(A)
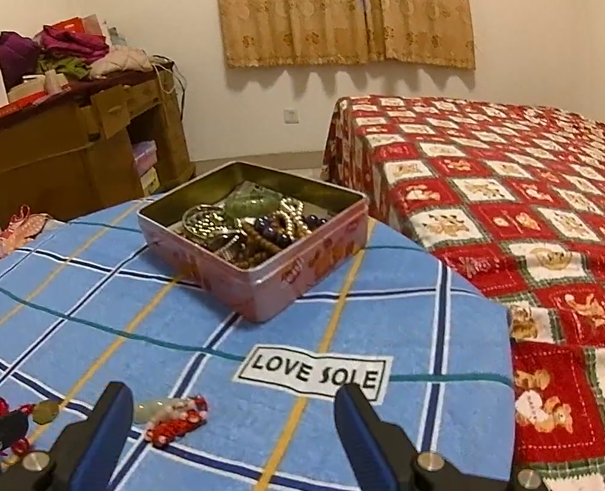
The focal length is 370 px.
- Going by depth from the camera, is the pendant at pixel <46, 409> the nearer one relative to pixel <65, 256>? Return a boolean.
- true
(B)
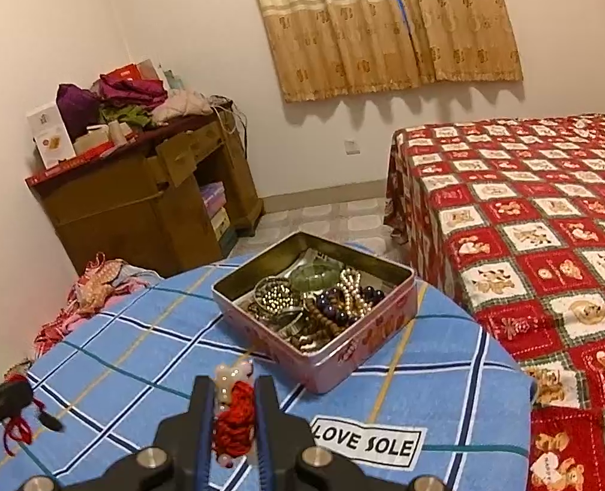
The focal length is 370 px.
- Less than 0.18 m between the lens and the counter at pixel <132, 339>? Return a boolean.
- false
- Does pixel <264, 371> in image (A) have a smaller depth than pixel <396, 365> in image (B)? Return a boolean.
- true
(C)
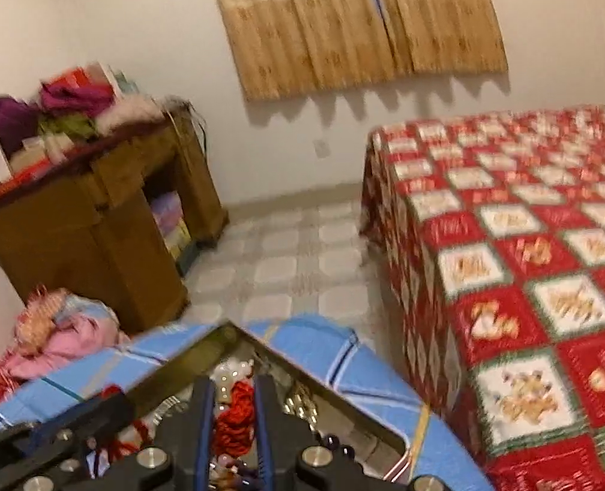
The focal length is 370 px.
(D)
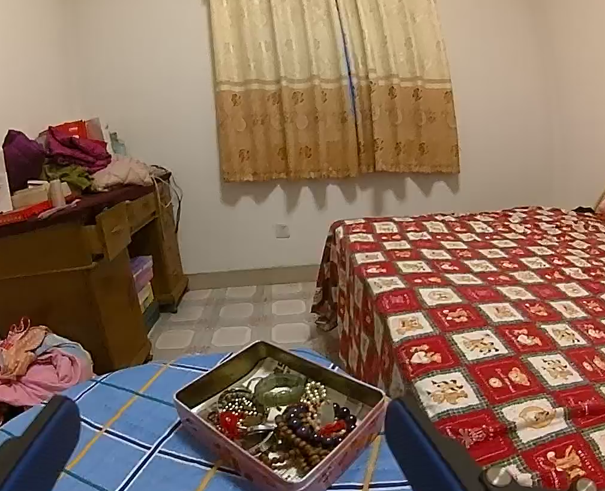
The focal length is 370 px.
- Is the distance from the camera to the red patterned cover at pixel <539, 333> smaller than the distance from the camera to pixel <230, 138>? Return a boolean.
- true
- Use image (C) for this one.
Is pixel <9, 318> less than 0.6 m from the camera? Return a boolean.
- false
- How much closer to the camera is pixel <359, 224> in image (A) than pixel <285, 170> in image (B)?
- 2.04 m
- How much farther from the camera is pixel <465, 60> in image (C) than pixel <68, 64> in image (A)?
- 0.48 m
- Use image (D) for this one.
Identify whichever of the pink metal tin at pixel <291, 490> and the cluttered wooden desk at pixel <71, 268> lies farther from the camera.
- the cluttered wooden desk
